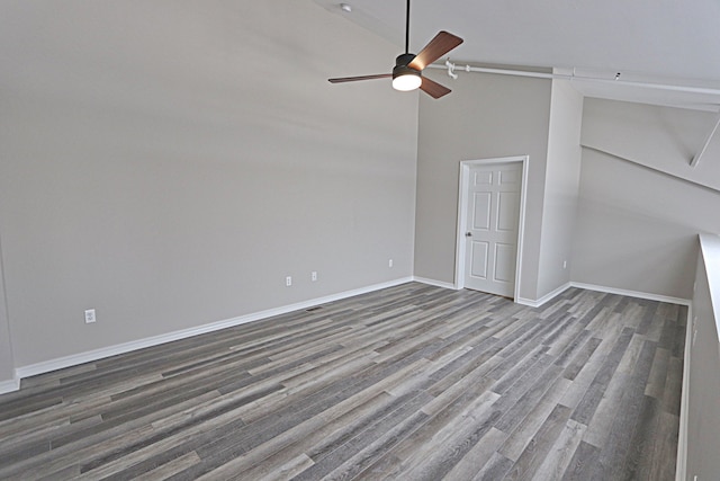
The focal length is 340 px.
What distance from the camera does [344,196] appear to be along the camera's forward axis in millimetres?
5113

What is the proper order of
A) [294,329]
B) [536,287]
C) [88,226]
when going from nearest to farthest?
[88,226] < [294,329] < [536,287]

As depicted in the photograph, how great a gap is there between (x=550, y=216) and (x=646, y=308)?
1891 mm

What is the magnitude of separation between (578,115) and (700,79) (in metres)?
2.49

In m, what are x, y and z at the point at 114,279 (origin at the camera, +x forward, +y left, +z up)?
(3.21, 2.30, -0.37)

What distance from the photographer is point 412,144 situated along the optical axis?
6141mm

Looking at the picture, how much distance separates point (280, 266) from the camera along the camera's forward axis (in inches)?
175

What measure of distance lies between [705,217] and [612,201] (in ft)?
3.77

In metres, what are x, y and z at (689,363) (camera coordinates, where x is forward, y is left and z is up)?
(3.02, -2.90, -1.08)

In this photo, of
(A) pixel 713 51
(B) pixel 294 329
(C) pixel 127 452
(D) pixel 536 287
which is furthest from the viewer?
(D) pixel 536 287

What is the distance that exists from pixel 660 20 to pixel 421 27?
2490 millimetres

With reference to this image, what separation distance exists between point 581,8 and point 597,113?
3825mm

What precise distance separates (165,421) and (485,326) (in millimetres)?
3387

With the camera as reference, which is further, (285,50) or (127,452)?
(285,50)

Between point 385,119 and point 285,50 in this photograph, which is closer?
point 285,50

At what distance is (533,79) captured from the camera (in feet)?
15.6

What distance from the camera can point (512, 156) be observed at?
5.05 m

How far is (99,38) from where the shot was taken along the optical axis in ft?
9.77

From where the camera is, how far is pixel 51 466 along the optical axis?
1936mm

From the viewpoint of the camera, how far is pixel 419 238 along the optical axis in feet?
20.8

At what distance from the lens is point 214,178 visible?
3752 millimetres

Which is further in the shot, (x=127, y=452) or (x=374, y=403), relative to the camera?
(x=374, y=403)

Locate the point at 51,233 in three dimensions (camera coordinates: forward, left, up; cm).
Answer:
(289, 260, 6)
